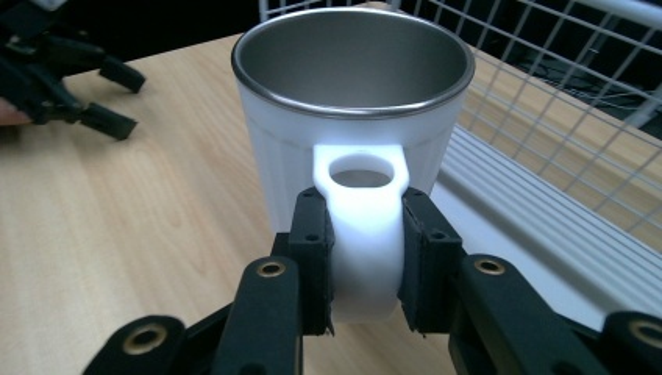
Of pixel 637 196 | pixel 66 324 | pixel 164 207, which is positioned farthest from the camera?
pixel 637 196

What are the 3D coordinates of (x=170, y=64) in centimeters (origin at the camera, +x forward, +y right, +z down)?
(41.9, -19.8, -15.2)

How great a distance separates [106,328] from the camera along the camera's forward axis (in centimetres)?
21.1

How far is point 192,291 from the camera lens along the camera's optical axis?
0.755ft

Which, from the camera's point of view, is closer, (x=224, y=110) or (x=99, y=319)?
(x=99, y=319)

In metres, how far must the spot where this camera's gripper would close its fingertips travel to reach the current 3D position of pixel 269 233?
0.17

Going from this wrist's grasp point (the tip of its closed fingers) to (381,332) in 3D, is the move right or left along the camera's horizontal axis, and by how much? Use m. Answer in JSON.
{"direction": "right", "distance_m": 0.025}

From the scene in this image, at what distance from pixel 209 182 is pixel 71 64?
0.586 ft

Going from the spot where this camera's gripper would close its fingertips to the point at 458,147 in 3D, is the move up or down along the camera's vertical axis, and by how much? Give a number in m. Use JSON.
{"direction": "up", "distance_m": 0.044}

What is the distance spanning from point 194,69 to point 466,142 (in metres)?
0.33

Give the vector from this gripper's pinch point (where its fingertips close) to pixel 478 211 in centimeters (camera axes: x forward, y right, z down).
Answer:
(16.1, 11.1, 1.3)

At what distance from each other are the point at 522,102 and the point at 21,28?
49.0 centimetres

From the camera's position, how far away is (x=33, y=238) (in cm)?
24.9

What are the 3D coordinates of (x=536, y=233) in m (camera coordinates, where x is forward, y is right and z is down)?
(0.262, 0.160, 0.036)

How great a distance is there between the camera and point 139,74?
0.36 metres

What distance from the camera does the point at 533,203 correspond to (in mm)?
283

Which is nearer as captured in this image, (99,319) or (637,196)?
(99,319)

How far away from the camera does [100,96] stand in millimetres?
367

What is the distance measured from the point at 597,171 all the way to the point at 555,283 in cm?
16.9

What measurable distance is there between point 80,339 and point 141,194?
116 mm

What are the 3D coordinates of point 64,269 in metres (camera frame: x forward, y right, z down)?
(0.235, -0.185, 0.057)

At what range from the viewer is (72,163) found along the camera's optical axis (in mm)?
300

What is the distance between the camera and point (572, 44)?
172.6 cm

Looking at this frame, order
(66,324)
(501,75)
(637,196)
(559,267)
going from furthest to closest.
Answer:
(501,75) → (637,196) → (559,267) → (66,324)

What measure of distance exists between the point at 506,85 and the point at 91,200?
1.544ft

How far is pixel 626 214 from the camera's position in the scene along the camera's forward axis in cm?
29.8
